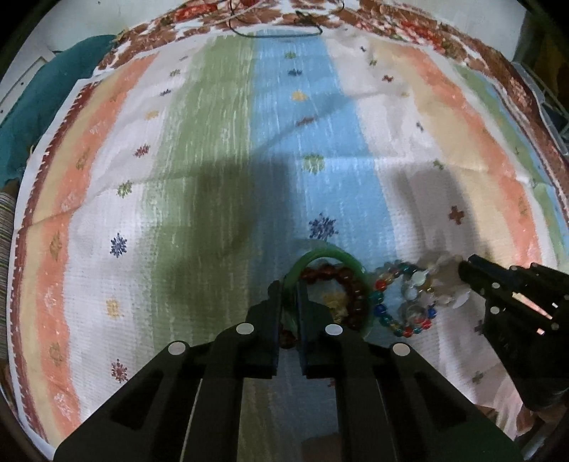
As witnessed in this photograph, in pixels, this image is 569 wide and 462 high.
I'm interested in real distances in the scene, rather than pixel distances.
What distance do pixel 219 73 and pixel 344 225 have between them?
0.913 ft

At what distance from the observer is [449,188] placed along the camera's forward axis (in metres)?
0.18

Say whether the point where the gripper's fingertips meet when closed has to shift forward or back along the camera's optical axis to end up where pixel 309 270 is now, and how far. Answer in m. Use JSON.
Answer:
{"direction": "forward", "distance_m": 0.023}

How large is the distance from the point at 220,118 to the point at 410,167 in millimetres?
206

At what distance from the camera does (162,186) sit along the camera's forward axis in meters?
0.18

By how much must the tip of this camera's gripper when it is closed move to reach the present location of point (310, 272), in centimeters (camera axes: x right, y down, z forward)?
(1.6, -0.8, 2.1)

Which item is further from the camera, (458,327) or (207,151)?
(207,151)

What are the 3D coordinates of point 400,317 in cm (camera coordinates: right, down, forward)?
(8.7, 6.4, 14.5)

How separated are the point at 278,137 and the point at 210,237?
0.11 meters

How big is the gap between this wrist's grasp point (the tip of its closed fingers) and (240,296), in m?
0.04

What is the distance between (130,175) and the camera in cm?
18.3

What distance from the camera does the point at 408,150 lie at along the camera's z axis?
0.19 metres

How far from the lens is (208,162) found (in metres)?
0.19

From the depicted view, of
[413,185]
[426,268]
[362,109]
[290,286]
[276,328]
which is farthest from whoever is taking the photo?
[362,109]

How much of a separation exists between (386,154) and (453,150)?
111 mm

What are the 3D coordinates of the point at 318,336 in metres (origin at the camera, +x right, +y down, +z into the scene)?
(0.011, 0.038, 0.074)

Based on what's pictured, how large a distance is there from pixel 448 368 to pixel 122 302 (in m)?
0.29

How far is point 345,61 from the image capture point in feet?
0.84

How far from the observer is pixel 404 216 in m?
0.17

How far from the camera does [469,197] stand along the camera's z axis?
17.8 cm

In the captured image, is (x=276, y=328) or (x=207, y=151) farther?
(x=207, y=151)

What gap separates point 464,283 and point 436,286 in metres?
0.03

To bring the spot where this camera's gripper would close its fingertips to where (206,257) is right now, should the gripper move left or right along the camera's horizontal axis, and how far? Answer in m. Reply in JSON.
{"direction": "left", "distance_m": 0.062}

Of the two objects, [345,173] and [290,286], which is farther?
[345,173]

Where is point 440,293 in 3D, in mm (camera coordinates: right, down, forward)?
(127, 49, 146)

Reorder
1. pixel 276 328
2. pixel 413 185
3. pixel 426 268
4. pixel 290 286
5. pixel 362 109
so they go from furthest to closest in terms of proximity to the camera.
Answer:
1. pixel 362 109
2. pixel 413 185
3. pixel 426 268
4. pixel 290 286
5. pixel 276 328

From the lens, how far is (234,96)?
222 mm
